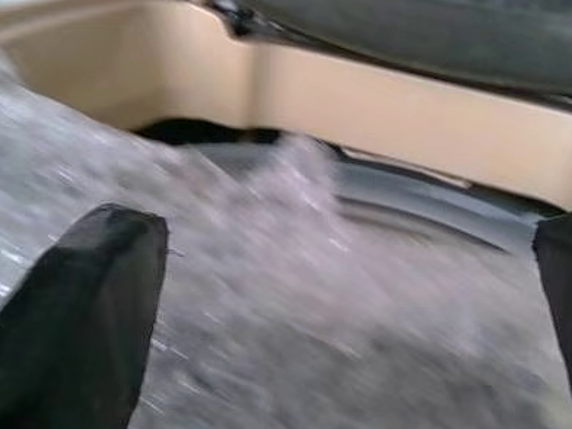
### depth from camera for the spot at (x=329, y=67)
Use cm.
I'd say 43.8 cm.

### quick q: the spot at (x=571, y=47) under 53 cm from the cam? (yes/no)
yes

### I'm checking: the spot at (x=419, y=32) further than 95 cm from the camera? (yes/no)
no

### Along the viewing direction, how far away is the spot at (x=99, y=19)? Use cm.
39.2 cm from the camera.

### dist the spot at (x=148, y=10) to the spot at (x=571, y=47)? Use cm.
approx 29.5 cm

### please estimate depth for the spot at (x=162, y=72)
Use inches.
It's roughly 18.0 in from the lens.

